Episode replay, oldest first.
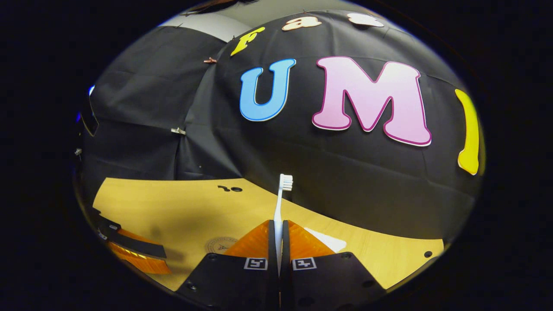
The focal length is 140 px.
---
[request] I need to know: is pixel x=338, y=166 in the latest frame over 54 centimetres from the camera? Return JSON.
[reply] {"estimate": false}
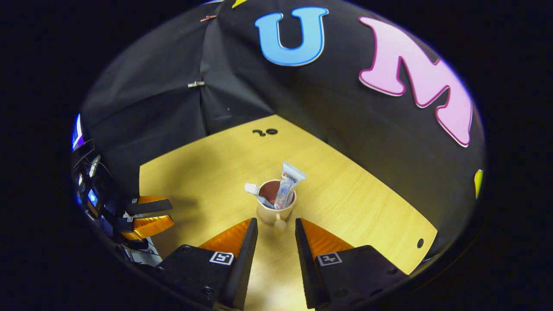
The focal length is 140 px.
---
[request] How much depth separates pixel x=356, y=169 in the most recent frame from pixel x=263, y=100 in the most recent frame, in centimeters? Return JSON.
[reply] {"estimate_cm": 22.2}
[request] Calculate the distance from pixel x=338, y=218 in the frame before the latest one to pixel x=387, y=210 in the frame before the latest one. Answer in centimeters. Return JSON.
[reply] {"estimate_cm": 17.2}
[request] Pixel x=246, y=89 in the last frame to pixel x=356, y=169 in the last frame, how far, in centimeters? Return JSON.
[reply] {"estimate_cm": 68.3}
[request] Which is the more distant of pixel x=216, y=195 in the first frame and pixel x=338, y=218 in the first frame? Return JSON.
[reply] {"estimate": "pixel x=216, y=195 in the first frame"}
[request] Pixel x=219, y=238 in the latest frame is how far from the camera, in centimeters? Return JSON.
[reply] {"estimate_cm": 9.6}
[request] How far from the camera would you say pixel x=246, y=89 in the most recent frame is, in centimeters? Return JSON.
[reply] {"estimate_cm": 64.2}
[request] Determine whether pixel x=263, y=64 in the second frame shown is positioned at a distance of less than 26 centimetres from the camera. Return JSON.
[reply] {"estimate": false}
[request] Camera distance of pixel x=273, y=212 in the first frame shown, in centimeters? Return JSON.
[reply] {"estimate_cm": 43.1}
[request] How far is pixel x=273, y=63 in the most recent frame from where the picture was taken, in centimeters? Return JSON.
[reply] {"estimate_cm": 41.5}
